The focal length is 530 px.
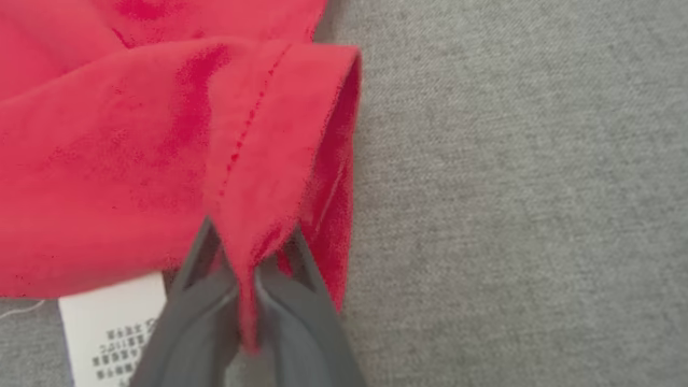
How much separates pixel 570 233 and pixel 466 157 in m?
0.03

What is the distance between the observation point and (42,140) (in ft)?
0.46

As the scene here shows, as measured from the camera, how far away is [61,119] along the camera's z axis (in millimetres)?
138

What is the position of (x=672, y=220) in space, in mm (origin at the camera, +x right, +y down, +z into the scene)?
(66, 6, 116)

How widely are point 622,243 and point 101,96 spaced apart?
0.13 meters

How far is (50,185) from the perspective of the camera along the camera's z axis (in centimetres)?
13.8

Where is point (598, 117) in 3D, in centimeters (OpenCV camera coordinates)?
(5.9, -1.8, 13.2)

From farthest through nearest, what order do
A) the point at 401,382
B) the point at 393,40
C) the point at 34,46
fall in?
the point at 34,46, the point at 393,40, the point at 401,382

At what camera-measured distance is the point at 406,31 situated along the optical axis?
0.512 feet

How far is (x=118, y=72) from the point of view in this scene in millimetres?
135

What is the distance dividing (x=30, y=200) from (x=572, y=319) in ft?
0.45

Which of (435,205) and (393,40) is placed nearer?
(435,205)

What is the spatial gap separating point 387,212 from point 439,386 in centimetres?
4.0

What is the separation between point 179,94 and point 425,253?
7.2 cm

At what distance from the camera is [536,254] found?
0.379 feet

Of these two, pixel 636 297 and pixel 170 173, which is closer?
pixel 636 297

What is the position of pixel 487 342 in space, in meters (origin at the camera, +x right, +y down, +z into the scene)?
(0.028, 0.029, 0.107)

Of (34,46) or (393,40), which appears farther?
(34,46)

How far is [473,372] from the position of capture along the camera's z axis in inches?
4.12

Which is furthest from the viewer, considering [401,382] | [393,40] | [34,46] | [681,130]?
[34,46]

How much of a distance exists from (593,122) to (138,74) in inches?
4.43

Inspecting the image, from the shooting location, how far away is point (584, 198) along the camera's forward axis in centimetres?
12.1

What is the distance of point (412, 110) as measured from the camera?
0.459 ft
